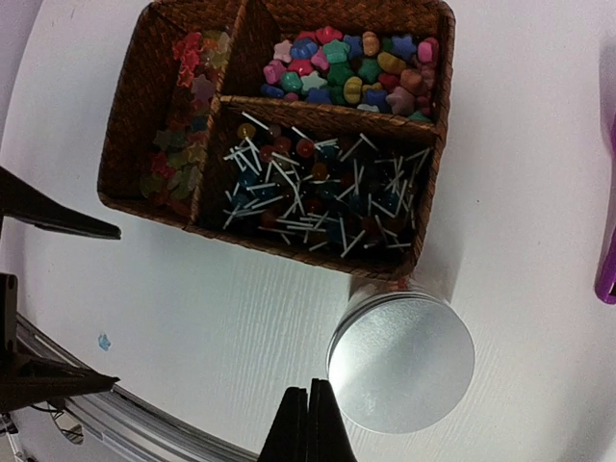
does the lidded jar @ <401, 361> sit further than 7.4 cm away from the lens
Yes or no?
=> Yes
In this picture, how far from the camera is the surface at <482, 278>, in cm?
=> About 24.5 cm
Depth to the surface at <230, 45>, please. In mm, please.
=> About 207 mm
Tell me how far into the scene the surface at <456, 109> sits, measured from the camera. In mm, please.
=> About 242 mm
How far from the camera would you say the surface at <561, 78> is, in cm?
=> About 21.2 cm
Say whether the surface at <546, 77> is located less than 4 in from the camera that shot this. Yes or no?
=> No
